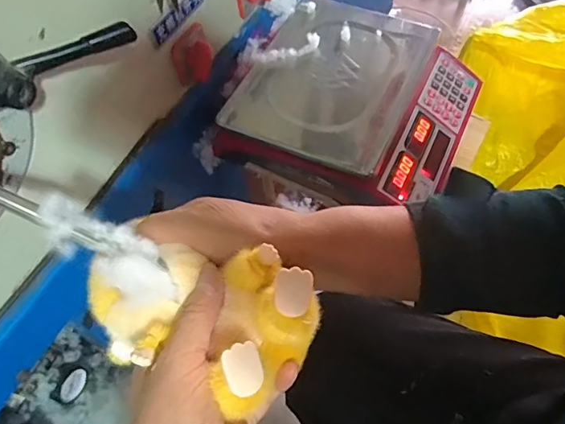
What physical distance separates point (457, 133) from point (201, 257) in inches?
20.38

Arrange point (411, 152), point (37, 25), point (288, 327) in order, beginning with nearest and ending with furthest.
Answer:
point (288, 327) → point (37, 25) → point (411, 152)

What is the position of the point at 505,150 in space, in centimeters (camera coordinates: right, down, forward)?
(55.1, -15.3, 112.8)

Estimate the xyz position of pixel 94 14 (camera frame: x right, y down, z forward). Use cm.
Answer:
(-17.9, -19.1, 48.9)

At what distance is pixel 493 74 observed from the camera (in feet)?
4.21

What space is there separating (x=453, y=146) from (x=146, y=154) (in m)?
0.42

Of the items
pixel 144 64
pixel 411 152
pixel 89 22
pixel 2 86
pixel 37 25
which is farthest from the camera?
pixel 411 152

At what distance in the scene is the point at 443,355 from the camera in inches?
17.32

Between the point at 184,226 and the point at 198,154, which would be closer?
the point at 184,226

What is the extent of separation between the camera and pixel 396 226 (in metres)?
0.30

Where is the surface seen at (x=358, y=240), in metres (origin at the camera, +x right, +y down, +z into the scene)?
(0.049, 0.018, 0.297)

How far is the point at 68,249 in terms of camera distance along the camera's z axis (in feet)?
0.90

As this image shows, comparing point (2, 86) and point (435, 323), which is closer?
point (2, 86)

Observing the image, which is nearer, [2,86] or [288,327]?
[288,327]

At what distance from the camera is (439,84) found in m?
0.70

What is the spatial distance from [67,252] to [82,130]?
0.953ft

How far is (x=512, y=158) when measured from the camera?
113.3 cm

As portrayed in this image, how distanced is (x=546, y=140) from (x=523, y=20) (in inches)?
12.49

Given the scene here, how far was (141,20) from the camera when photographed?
1.798ft

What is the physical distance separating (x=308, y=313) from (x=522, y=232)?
148 millimetres

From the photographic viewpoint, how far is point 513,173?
3.746ft

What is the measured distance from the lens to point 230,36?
703 millimetres

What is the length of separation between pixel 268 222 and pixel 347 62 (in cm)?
45.1
